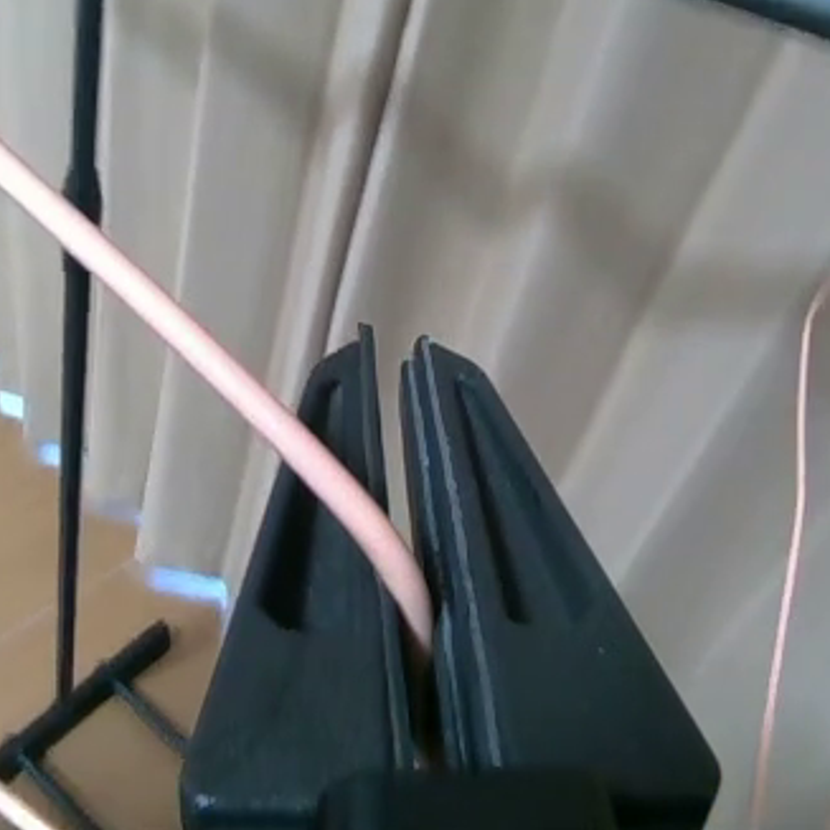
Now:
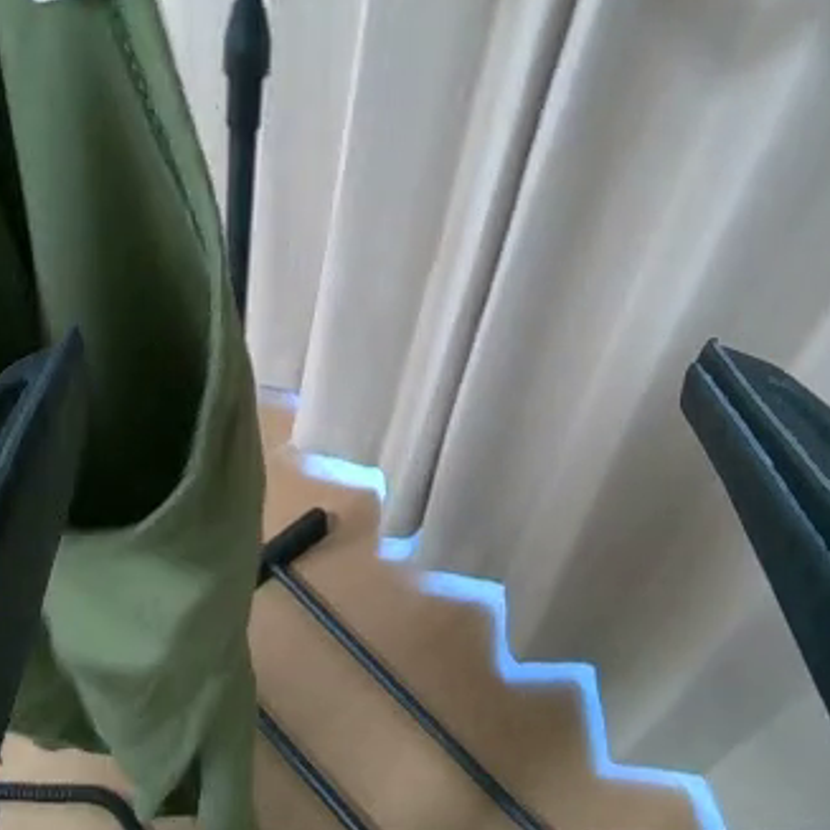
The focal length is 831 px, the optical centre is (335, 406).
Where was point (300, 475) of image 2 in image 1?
[146, 589]
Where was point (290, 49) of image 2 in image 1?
[129, 192]
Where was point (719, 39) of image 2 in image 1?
[484, 207]
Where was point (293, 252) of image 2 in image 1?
[134, 373]
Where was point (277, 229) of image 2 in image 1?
[119, 352]
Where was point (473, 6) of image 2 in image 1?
[287, 169]
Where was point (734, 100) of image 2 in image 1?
[501, 255]
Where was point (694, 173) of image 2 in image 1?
[475, 313]
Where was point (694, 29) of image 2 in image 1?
[463, 199]
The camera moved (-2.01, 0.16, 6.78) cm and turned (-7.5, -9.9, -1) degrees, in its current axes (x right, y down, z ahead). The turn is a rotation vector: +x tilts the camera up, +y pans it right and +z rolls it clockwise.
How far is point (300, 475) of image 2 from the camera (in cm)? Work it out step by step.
Same point in image 1: (146, 589)
Lens distortion: small
With the camera's turn undone = (146, 589) rotated by (7.5, 9.9, 1) degrees = (293, 472)
Disparity in x = 293 − 300 = -7 px, too small to triangulate
Depth ≈ 127.9 cm
